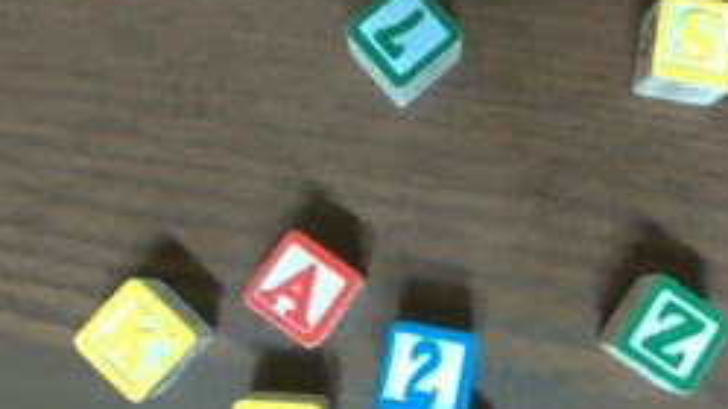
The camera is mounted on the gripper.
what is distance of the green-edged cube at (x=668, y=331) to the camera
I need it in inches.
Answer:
12.4in
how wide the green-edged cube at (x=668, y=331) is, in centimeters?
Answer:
3.4cm
